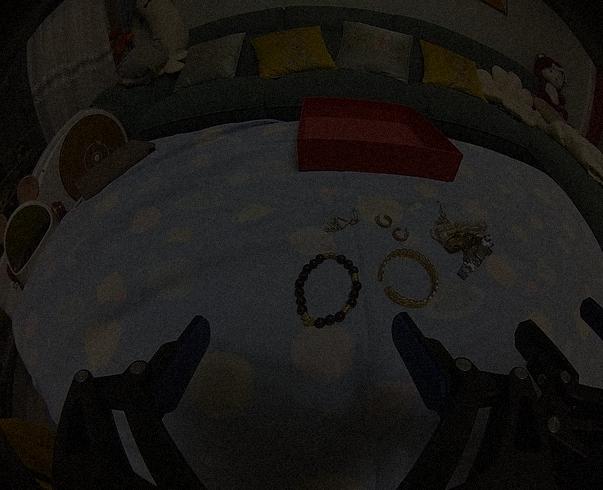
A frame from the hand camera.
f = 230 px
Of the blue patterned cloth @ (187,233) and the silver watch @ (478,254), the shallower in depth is the silver watch.
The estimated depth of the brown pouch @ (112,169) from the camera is 14 inches.
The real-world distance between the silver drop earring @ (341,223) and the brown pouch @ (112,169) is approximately 20 inches.
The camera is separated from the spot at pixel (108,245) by 9 inches.
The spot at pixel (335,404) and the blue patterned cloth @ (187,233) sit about 9 inches from each other.
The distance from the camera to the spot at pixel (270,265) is 8 inches.
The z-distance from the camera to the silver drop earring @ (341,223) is 10 inches.
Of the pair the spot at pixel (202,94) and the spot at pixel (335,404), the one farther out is the spot at pixel (202,94).
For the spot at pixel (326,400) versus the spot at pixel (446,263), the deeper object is the spot at pixel (446,263).
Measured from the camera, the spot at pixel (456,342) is 6 inches away.
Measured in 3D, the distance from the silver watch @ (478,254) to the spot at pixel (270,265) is 9 inches.
